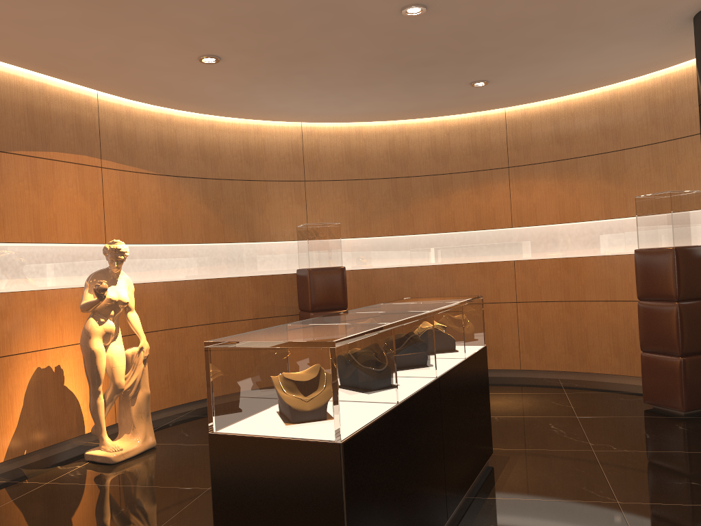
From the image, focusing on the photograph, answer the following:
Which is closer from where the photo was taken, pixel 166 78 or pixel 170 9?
pixel 170 9

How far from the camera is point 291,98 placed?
21.1ft

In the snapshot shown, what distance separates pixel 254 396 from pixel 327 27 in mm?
3196

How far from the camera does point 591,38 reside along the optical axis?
5.17 meters

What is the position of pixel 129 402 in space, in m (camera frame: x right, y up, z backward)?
(-1.91, -1.21, -5.25)

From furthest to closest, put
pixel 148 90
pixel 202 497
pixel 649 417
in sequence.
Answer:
pixel 148 90 → pixel 649 417 → pixel 202 497

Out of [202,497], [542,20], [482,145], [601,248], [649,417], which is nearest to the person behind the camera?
[202,497]

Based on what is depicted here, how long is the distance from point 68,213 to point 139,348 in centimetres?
143

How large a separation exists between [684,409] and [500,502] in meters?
2.62

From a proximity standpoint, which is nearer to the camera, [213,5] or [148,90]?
[213,5]

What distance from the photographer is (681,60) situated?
233 inches

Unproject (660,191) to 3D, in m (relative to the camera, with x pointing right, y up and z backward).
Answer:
(3.25, 0.75, -6.36)

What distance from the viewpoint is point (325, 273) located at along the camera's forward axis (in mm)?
6778

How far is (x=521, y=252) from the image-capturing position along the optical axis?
293 inches

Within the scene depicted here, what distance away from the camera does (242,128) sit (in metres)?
7.28

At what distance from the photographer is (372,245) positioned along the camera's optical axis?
7.80 metres

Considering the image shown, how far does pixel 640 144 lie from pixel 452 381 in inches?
170

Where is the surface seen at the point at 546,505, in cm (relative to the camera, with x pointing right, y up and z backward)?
(117, -145, -364)

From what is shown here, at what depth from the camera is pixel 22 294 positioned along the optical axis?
5067 mm

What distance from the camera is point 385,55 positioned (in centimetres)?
528

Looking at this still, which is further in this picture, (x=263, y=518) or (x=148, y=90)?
(x=148, y=90)

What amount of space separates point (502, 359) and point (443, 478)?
444 cm

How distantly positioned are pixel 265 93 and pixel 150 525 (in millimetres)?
4193
